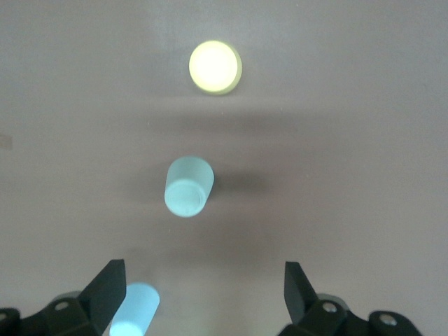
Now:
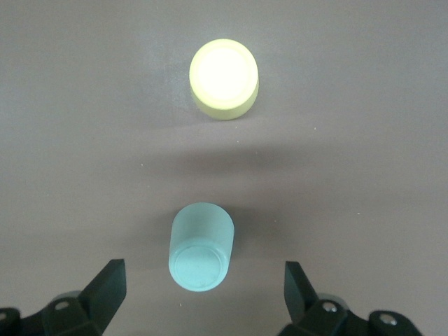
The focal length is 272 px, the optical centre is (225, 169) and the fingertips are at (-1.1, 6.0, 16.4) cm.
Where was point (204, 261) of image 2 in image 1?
[189, 196]
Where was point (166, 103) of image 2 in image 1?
[170, 78]
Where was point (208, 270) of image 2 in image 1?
[192, 202]
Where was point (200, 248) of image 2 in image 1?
[187, 187]
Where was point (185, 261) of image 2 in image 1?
[176, 195]
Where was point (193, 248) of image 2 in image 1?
[182, 187]
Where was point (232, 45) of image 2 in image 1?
[221, 46]
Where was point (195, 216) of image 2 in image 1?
[186, 165]
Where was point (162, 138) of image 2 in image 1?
[165, 105]
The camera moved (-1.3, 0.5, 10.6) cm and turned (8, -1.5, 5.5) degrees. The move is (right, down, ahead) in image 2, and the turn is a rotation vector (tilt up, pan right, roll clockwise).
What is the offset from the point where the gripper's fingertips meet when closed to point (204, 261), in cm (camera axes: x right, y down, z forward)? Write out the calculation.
Same point in image 1: (189, 196)
Lens distortion: small
Corrected for the turn = (189, 196) rotated by (-8, 1.5, -5.5) degrees = (200, 238)
Disparity in y = 238 − 261 = -23 px
Pixels from centre = 238 − 169 = 69 px
Depth = (focal length × move down − pixels from centre × move ahead) / disparity = (272 × 0.5 − 69 × 10.6) / (-23) = (136 − 731.4) / (-23) = -595.4 / (-23) = 25.9 cm
Right of the camera = (x − centre x) × depth / focal length = (204 − 225) × 25.9 / 272 = -2.0 cm
Down from the camera = (y − centre y) × depth / focal length = (261 − 169) × 25.9 / 272 = 8.8 cm
From the fingertips = (right, down, depth) − fingertips = (-2.0, 8.8, 25.9) − (-1.1, 6.0, 16.4) = (-0.9, 2.8, 9.5) cm
Between the fingers? no
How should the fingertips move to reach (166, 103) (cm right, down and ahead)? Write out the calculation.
Same point in image 1: (170, 78)
Lens distortion: small
Corrected for the turn = (170, 78) rotated by (-8, 1.5, -5.5) degrees = (173, 124)
Disparity in y = 124 − 103 = 21 px
Pixels from centre = 124 − 169 = -45 px
Depth = (focal length × move down − pixels from centre × move ahead) / disparity = (272 × 0.5 − (-45) × 10.6) / 21 = (136 − (-477)) / 21 = 613 / 21 = 29.2 cm
Right of the camera = (x − centre x) × depth / focal length = (166 − 225) × 29.2 / 272 = -6.3 cm
Down from the camera = (y − centre y) × depth / focal length = (103 − 169) × 29.2 / 272 = -7.1 cm
From the fingertips = (right, down, depth) − fingertips = (-6.3, -7.1, 29.2) − (-1.1, 6.0, 16.4) = (-5.2, -13.1, 12.8) cm
Between the fingers? no
